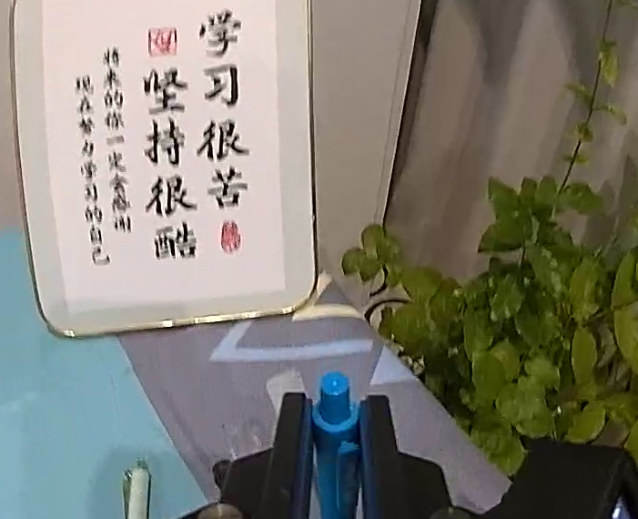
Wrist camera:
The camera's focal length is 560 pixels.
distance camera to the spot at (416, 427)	12.6in
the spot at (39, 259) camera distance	13.0in
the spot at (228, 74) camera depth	13.1in
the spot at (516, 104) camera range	28.5in
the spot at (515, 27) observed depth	27.1in
